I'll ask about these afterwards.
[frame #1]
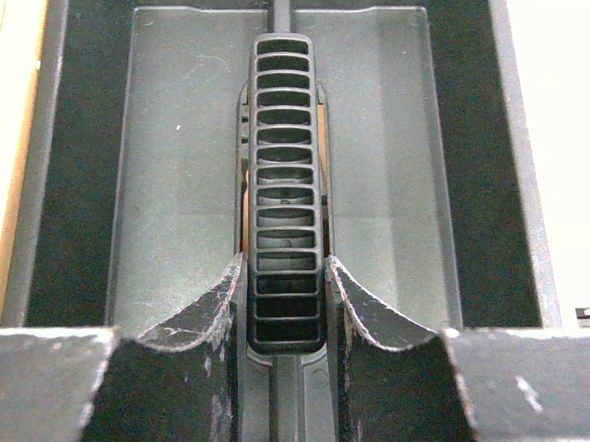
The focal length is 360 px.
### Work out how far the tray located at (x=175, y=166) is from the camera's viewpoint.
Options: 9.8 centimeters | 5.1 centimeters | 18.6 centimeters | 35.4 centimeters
18.6 centimeters

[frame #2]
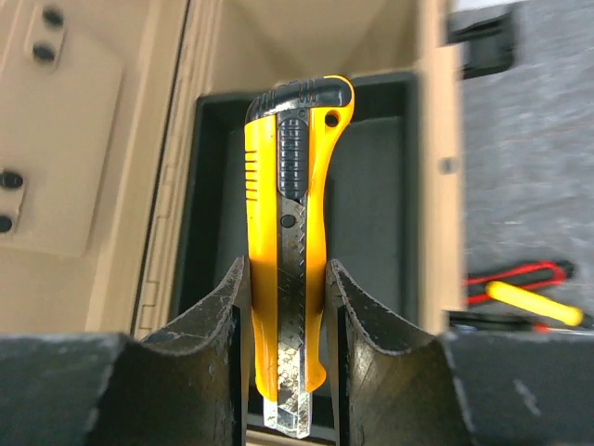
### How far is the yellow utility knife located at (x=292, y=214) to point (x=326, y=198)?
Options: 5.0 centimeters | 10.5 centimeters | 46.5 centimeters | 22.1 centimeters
22.1 centimeters

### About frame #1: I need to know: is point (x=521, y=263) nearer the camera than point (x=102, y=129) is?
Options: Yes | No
Yes

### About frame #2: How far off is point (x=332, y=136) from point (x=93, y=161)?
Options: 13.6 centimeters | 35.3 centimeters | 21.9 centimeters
21.9 centimeters

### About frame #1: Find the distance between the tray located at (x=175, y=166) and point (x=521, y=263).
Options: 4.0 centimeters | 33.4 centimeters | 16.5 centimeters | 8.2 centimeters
16.5 centimeters

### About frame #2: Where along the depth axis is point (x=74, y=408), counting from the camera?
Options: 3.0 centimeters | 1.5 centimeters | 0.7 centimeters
3.0 centimeters

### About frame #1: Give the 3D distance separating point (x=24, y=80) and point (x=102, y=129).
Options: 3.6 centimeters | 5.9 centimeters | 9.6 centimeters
3.6 centimeters

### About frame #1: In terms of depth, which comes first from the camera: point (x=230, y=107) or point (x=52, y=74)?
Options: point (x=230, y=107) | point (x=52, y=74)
point (x=52, y=74)

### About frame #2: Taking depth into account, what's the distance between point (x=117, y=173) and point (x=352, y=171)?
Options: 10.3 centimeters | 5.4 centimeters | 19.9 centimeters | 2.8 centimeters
19.9 centimeters

